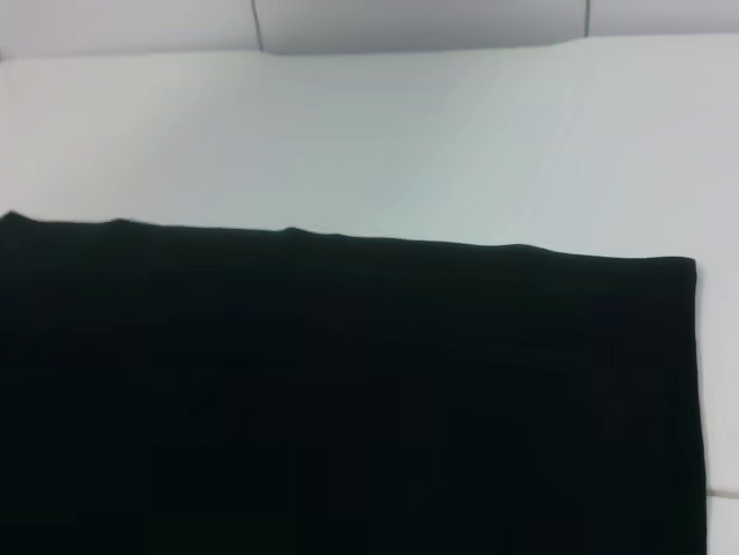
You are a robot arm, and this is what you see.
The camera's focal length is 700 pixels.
> I want to know how far pixel x=448, y=220 is from pixel x=536, y=73. Measure in cm. Use a full sentence.
The distance from pixel x=448, y=220 to pixel x=536, y=73 is 29.4 cm.
> Tell me the distance from the viewpoint to pixel x=448, y=220. Measure in cm. Use a full sentence.
Pixel x=448, y=220 lies at roughly 51.7 cm from the camera.
> what is distance of pixel x=192, y=220 to the camera
Measure in cm. Use a full sentence.
Pixel x=192, y=220 appears at a camera distance of 56.5 cm.
> Can you estimate how far pixel x=192, y=220 is from pixel x=134, y=470 in cm? Use a full sentence.
In the real scene, pixel x=134, y=470 and pixel x=192, y=220 are separated by 25.3 cm, point to point.
> What's nearer the camera in this picture, pixel x=434, y=304 or pixel x=134, y=470? Use a full sentence.
Checking pixel x=434, y=304 against pixel x=134, y=470, the one with less depth is pixel x=134, y=470.
> How much more distant from the viewpoint is pixel x=536, y=73 than pixel x=625, y=414 in cm? Use a full sentence.
From the camera, pixel x=536, y=73 is more distant than pixel x=625, y=414 by 38.1 cm.
> From the camera, how far is pixel x=283, y=113 in cm? Use a full sentence.
Pixel x=283, y=113 is at a depth of 72.5 cm.
